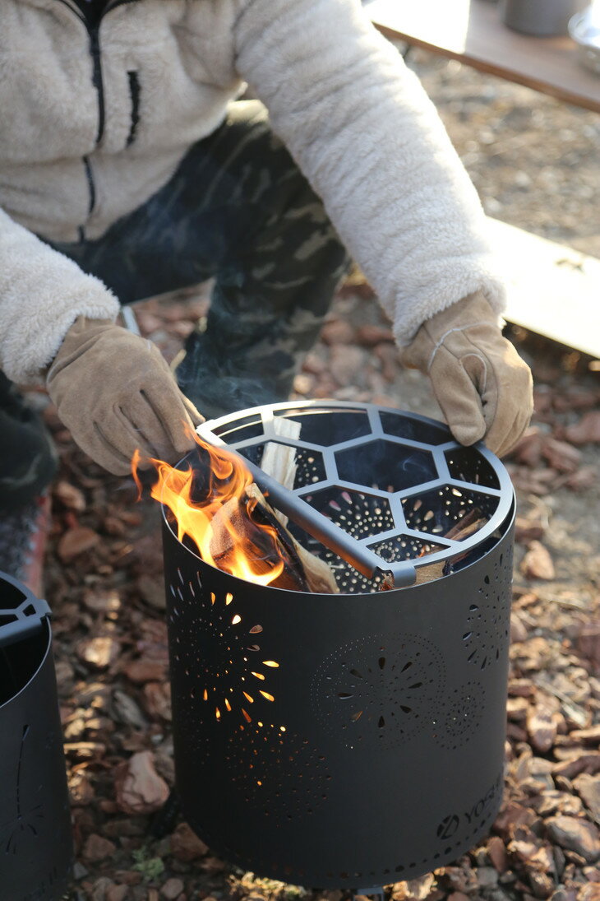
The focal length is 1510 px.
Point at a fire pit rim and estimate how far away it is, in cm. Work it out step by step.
Location: (374, 416)
Opposite edges: (196, 429), (514, 503)
Apparent span = √((514 - 196)² + (503 - 429)²) = 326 px
Actual span ≈ 28.9 cm
Depth = focal length · actual span / apparent span = 1510 · 28.9 / 326 = 133.9 cm
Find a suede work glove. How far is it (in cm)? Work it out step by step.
Location: (474, 373)
Opposite edges: (441, 311), (512, 446)
Apparent span = √((512 - 441)² + (446 - 311)²) = 153 px
Actual span ≈ 14.2 cm
Depth = focal length · actual span / apparent span = 1510 · 14.2 / 153 = 140.1 cm
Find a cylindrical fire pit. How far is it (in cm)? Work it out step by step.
Location: (351, 665)
Opposite edges: (307, 884), (401, 413)
Apparent span = √((401 - 307)² + (884 - 413)²) = 480 px
Actual span ≈ 41.1 cm
Depth = focal length · actual span / apparent span = 1510 · 41.1 / 480 = 129.3 cm
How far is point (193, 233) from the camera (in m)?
1.803
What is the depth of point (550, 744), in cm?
160.1
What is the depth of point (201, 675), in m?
1.302
